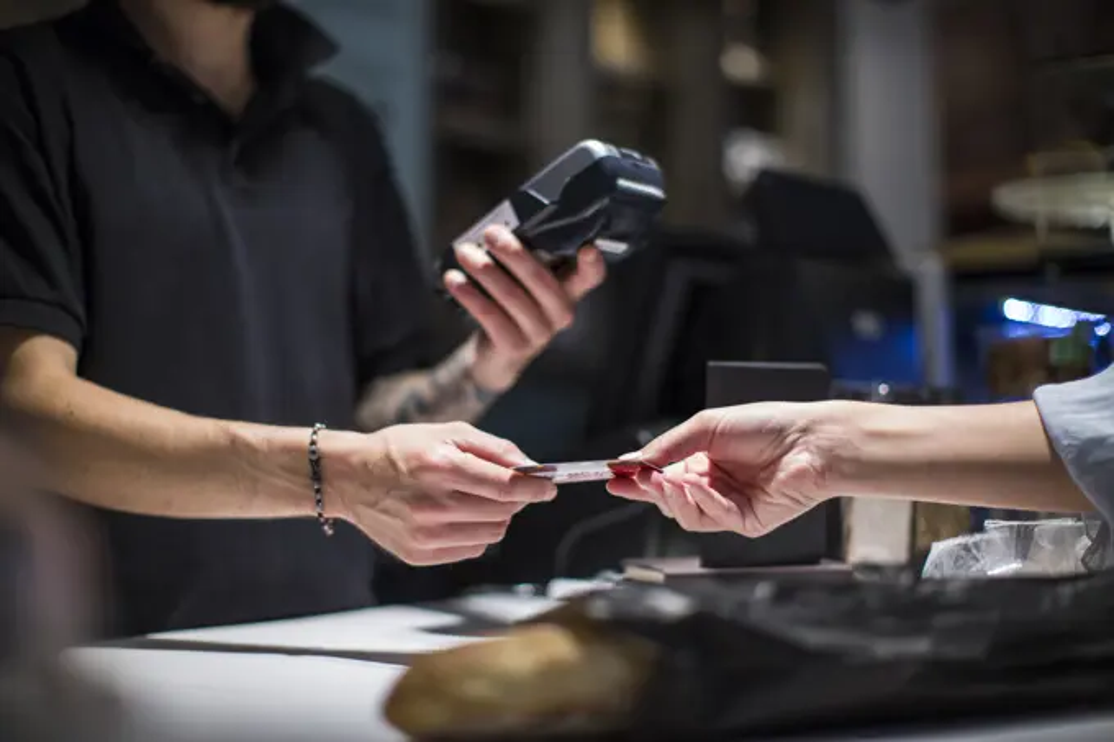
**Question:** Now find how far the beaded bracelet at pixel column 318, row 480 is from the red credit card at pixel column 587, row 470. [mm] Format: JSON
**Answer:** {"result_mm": 166}

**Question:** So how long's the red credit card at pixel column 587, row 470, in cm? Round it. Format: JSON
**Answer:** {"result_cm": 8}

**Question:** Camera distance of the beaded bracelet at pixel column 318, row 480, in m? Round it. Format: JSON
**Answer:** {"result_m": 1.08}

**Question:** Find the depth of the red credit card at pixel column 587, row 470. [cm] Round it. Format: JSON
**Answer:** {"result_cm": 103}

